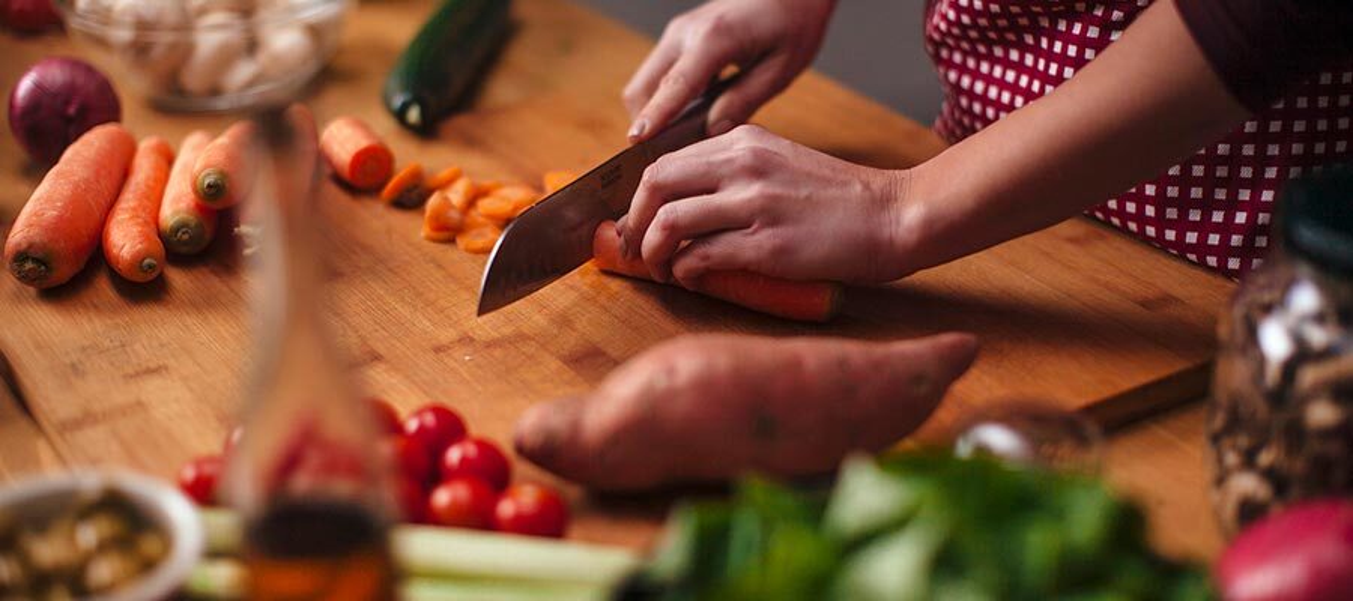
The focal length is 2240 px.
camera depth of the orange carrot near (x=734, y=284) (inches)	43.7
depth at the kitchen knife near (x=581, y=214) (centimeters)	113.9
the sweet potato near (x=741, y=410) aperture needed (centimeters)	5.9
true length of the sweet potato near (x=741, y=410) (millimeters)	197
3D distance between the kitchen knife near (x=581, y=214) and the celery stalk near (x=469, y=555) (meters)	0.306
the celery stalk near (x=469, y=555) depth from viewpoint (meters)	0.870
